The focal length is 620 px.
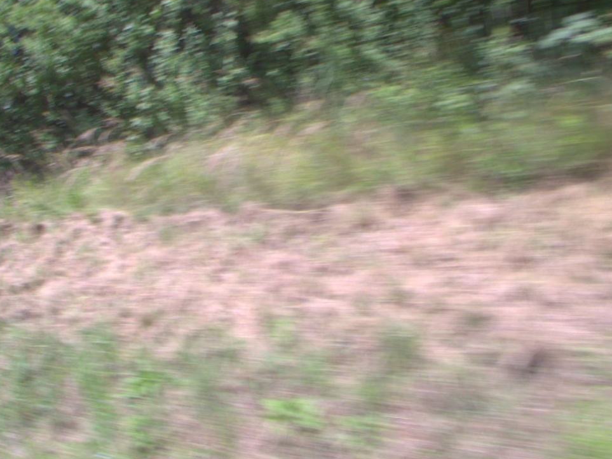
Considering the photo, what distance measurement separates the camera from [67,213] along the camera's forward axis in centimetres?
542

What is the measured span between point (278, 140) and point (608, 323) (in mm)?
2765

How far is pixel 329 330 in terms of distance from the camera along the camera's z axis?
9.92 ft

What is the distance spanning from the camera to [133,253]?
4483mm

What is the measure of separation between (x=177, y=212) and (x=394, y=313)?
2298 mm

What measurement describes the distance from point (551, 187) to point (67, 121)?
4.90m

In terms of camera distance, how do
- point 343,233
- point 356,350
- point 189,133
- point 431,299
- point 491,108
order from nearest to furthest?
point 356,350, point 431,299, point 343,233, point 491,108, point 189,133

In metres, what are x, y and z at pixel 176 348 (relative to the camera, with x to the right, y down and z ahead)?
(-0.67, 0.59, 3.17)

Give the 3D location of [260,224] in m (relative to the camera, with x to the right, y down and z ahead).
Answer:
(-0.31, -0.03, 4.10)

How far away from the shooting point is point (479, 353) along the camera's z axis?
260 cm

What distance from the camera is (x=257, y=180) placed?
443 cm

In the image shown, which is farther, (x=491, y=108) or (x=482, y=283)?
(x=491, y=108)

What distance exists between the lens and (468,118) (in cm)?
402

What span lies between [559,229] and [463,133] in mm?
977

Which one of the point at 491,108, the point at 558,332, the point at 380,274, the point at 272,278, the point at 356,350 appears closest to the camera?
the point at 558,332

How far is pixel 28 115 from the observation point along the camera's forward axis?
256 inches

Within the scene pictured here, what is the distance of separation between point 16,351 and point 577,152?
3.38 meters

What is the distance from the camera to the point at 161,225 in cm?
460

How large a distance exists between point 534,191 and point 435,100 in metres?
0.93

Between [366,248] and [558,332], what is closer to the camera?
[558,332]

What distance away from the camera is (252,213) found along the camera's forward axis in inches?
165

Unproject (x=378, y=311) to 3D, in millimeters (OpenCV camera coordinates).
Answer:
(350, 387, 3059)
